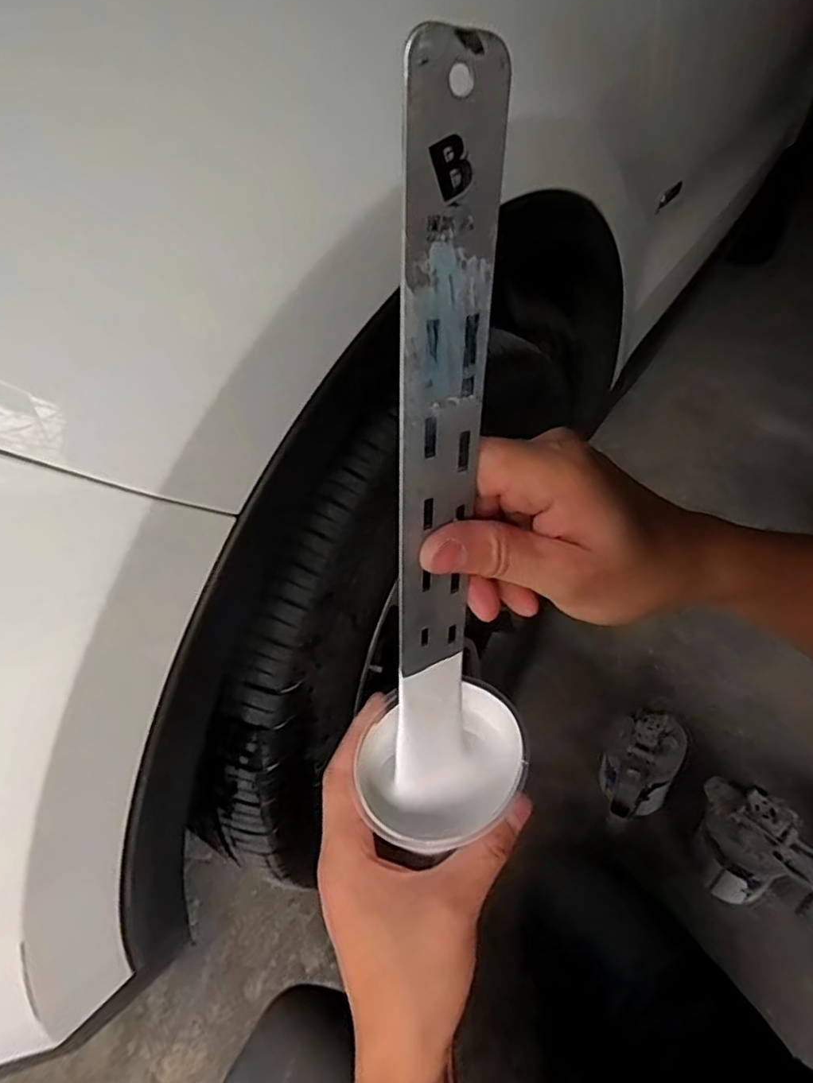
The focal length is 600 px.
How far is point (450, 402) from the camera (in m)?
0.218
